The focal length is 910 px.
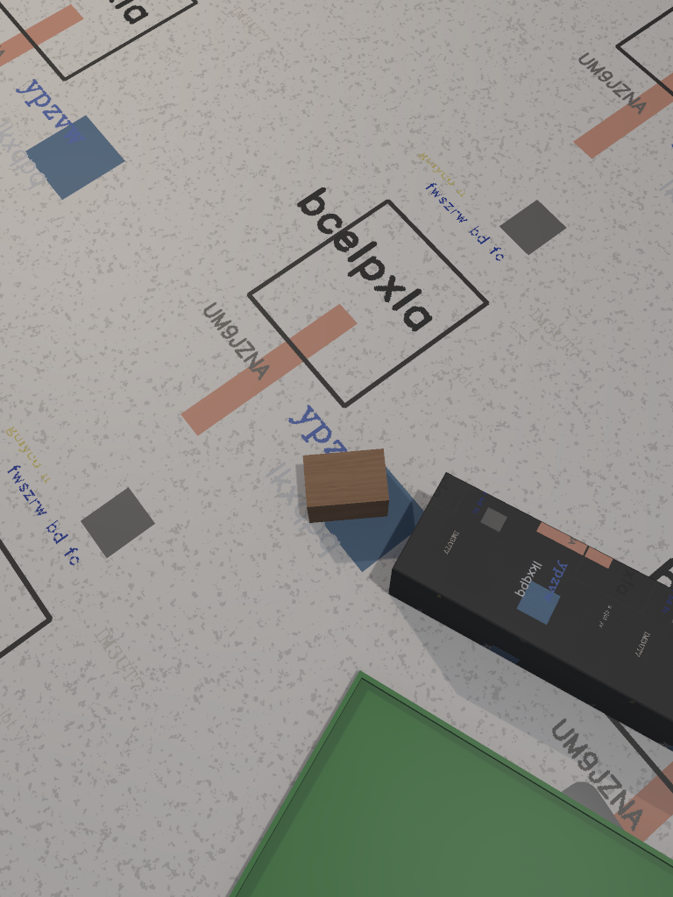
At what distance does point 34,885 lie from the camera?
510 mm

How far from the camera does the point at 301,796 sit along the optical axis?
1.706ft

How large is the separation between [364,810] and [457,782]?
5.6 cm

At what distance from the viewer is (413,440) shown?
0.60m

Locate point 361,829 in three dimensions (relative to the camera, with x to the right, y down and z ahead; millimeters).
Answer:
(14, 215, 513)

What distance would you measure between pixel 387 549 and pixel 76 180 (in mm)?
365

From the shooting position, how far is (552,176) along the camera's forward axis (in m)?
0.67

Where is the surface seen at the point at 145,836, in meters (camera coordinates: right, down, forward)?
(-0.109, 0.221, 0.517)

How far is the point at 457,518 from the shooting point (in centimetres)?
50.9

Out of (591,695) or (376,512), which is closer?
(591,695)

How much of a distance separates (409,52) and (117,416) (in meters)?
0.37

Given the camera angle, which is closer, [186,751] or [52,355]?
[186,751]

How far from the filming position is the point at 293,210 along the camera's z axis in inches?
26.26

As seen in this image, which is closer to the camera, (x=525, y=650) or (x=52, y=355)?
(x=525, y=650)

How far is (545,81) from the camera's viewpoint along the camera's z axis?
70.4 centimetres

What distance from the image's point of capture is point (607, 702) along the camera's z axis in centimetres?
50.5

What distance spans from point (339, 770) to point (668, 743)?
18.7 centimetres
